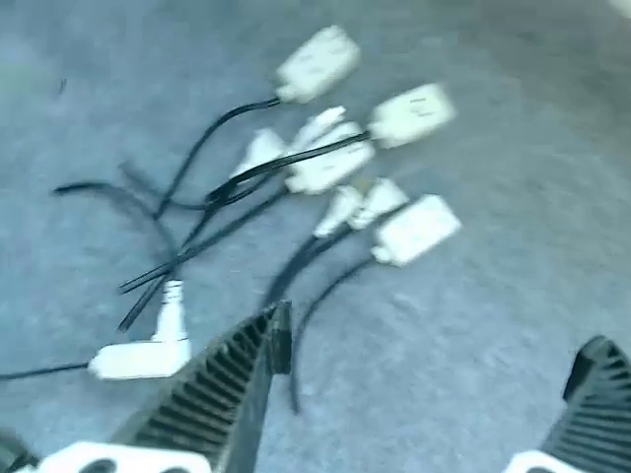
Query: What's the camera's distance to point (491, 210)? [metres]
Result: 0.329
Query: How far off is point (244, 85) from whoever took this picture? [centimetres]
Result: 32.6
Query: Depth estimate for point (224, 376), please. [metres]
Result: 0.096
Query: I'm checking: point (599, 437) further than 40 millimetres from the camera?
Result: yes
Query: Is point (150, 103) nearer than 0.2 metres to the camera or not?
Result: no
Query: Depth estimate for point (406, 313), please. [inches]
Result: 12.4
